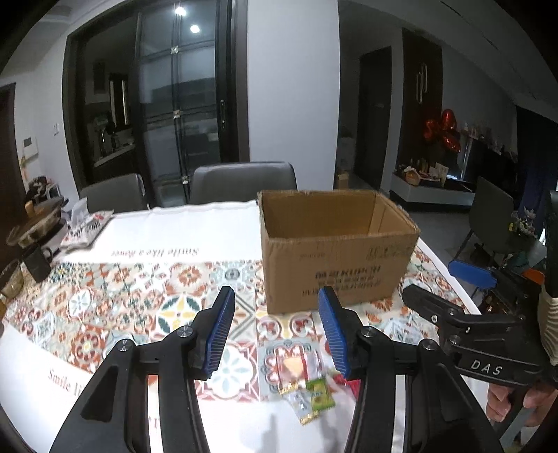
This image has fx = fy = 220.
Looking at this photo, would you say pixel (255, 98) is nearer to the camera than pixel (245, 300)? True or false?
false
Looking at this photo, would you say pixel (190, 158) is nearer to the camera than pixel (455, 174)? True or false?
true
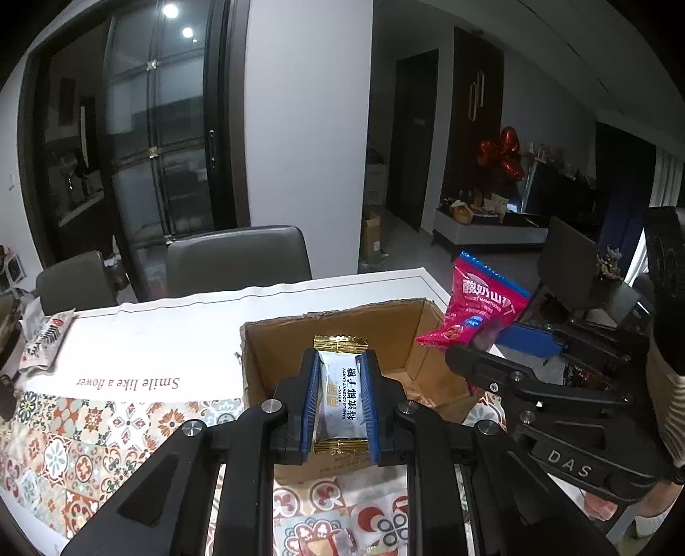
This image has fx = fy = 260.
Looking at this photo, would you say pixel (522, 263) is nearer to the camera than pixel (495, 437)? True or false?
false
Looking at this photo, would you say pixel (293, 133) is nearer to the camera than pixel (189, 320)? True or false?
false
